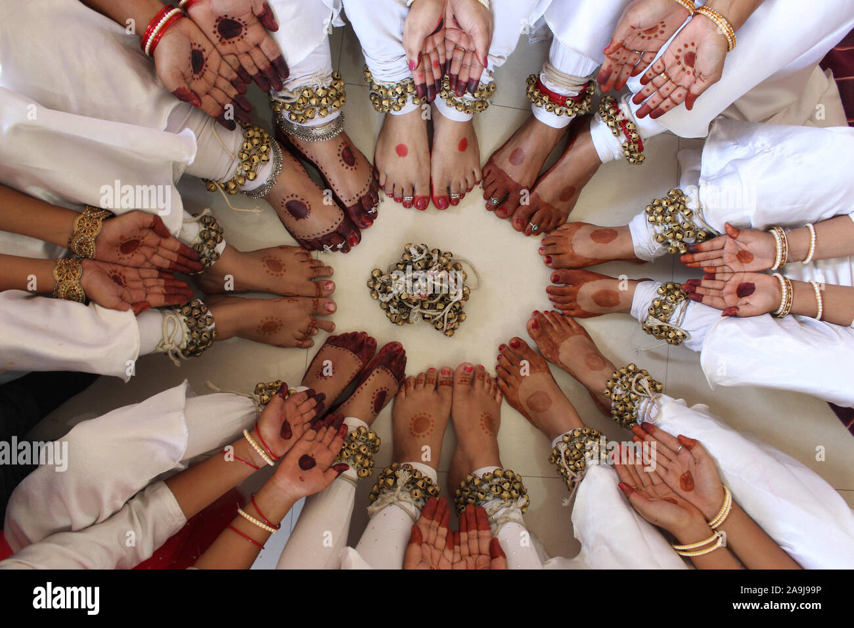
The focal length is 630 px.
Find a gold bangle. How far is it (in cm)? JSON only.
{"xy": [87, 230], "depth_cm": 78.6}
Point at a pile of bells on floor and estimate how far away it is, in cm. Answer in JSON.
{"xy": [422, 289], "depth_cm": 101.7}
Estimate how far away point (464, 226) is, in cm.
111.8
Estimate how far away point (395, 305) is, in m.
1.050
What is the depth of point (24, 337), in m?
0.700
